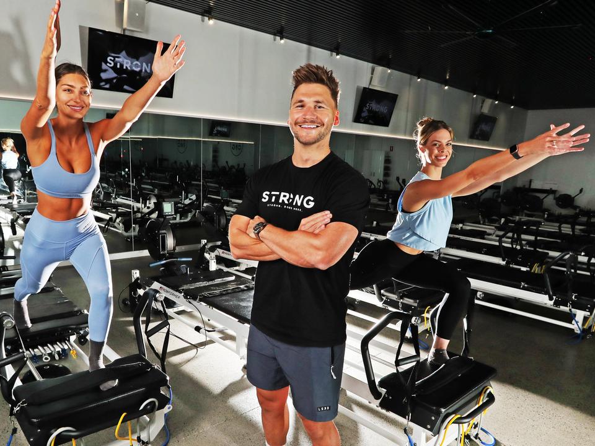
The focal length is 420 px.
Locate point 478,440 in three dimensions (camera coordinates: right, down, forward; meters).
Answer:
(1.03, 1.24, 2.40)

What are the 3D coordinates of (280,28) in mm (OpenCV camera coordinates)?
(-273, -3072, 6585)

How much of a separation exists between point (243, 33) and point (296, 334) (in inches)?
240

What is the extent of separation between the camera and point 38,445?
170 cm

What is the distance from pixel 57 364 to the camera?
3042 millimetres

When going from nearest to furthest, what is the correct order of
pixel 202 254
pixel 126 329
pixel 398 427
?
pixel 398 427, pixel 126 329, pixel 202 254

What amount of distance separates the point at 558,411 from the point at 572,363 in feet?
3.15

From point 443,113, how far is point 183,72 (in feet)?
22.0

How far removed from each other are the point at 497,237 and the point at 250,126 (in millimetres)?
4984

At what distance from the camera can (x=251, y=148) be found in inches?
288

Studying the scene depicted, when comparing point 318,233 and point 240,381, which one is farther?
point 240,381

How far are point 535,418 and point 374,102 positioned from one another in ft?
22.2

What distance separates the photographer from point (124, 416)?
6.28 ft

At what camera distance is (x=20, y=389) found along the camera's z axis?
6.21ft

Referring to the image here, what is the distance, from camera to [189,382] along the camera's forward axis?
2.93m

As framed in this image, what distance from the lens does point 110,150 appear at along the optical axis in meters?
5.83

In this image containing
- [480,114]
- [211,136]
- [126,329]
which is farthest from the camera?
[480,114]

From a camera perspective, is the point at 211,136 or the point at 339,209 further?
the point at 211,136

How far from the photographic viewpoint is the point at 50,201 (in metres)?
2.00

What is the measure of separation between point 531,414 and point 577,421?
0.28 metres

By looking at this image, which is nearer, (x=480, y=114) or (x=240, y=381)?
(x=240, y=381)

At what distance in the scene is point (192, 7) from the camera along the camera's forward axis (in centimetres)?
576

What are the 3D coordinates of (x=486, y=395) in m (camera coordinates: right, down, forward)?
(1.00, 0.91, 2.23)
